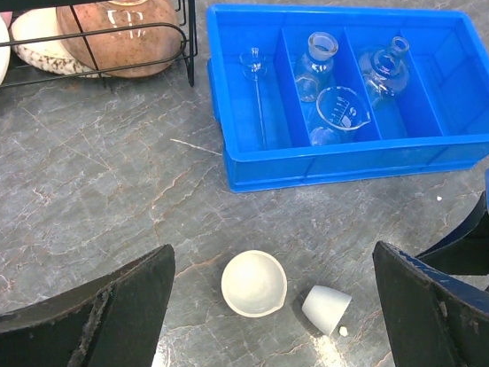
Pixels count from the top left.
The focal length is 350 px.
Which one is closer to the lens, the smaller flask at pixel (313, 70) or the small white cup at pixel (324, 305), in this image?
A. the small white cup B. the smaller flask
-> A.
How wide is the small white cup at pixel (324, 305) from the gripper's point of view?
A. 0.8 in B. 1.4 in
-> B.
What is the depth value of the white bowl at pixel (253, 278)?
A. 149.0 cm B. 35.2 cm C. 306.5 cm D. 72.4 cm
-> B.
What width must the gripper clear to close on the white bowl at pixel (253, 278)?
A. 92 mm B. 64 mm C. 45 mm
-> B.
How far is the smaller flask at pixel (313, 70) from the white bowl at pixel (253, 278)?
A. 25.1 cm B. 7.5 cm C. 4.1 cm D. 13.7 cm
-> A.
